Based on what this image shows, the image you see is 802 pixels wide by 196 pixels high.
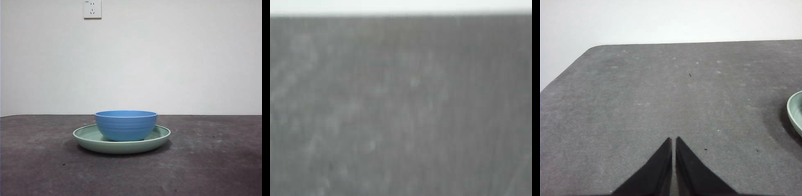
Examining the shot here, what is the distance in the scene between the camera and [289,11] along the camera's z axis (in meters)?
0.719

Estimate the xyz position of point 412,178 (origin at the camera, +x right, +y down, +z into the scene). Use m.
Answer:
(0.009, 0.066, 0.307)

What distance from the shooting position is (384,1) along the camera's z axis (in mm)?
690

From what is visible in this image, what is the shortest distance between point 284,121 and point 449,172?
0.185 metres

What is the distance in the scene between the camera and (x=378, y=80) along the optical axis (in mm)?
471

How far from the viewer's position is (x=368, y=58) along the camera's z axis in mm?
532

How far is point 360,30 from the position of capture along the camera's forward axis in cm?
63.7

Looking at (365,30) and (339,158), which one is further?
(365,30)

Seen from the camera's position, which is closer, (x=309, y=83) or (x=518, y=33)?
(x=309, y=83)

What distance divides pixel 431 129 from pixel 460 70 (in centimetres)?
13.7

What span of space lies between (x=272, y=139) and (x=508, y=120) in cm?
23.0

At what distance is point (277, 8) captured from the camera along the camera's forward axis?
72.0 centimetres

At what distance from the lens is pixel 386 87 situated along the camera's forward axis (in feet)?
1.483

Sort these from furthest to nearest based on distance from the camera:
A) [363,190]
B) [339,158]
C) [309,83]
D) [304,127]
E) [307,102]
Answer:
[309,83], [307,102], [304,127], [339,158], [363,190]

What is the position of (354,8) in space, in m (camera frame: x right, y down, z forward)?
(-0.083, -0.160, 0.702)

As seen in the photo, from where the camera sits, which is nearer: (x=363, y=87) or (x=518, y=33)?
(x=363, y=87)

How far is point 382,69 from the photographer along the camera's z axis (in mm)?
498

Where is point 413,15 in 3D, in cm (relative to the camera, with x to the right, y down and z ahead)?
(2.3, -14.7, 69.0)

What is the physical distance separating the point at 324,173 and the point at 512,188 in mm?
154

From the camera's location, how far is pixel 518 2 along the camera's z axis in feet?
2.167

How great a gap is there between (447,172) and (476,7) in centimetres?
43.6

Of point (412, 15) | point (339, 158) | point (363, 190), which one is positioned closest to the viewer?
point (363, 190)

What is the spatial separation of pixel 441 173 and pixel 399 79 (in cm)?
18.4
